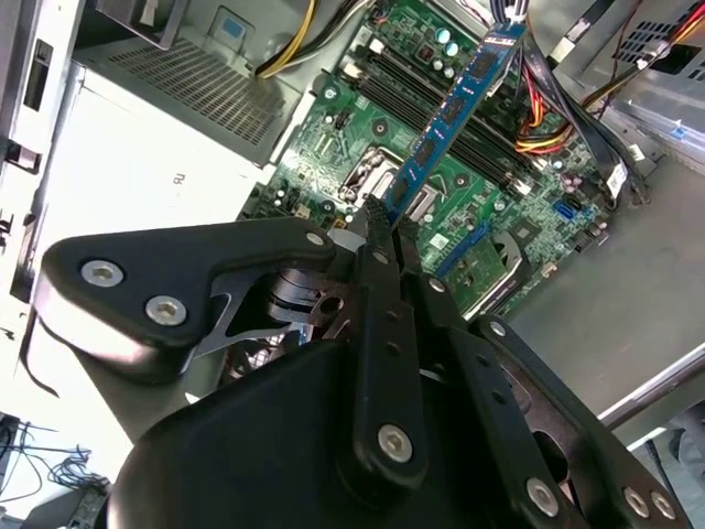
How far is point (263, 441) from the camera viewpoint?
0.201ft

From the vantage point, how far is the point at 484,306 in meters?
0.310

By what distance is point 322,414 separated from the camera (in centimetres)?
7.0

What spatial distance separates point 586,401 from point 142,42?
340 mm

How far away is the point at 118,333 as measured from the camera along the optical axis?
66 millimetres

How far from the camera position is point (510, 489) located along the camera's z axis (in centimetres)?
6.4

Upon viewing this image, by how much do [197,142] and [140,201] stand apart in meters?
0.041

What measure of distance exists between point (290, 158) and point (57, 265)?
0.273 metres

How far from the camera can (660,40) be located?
23.1 cm

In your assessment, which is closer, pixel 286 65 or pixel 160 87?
pixel 160 87

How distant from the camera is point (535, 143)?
0.834 ft

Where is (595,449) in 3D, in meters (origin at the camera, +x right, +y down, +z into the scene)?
(0.050, 0.038, 0.088)

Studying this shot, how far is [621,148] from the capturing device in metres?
0.252

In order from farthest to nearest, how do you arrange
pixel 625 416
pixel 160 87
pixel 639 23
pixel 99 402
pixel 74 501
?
pixel 74 501 > pixel 639 23 > pixel 625 416 > pixel 160 87 > pixel 99 402

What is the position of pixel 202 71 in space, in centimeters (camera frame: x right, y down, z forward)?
(-8.1, -10.4, 23.7)

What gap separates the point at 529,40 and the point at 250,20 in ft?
0.582

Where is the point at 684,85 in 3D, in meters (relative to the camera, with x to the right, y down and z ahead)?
(0.165, -0.087, 0.213)

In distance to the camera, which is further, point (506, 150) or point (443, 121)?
point (506, 150)

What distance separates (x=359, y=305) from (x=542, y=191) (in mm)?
291

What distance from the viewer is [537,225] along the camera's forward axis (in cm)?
35.3

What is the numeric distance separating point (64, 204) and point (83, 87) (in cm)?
5.7

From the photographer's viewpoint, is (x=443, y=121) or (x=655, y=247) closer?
(x=443, y=121)

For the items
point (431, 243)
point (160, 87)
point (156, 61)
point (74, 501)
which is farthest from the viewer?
point (74, 501)
